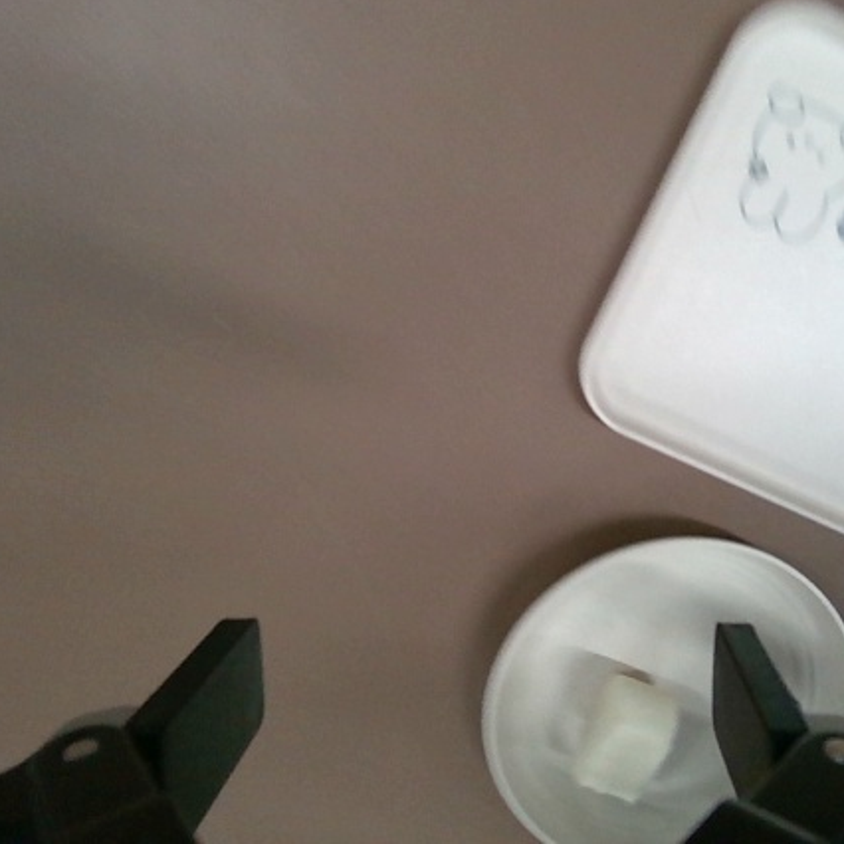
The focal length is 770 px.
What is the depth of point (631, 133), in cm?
36.2
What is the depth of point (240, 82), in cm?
34.8
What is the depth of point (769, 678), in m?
0.12
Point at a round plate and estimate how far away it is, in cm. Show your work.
Pixel: (640, 611)
Opposite edges: (502, 793), (805, 580)
Span in the image = √((805 − 502)² + (793 − 580)²) = 370 px
Real span ≈ 19.5 cm
Depth = focal length × real span ÷ span in the image = 770 × 19.5 ÷ 370 = 40.6 cm
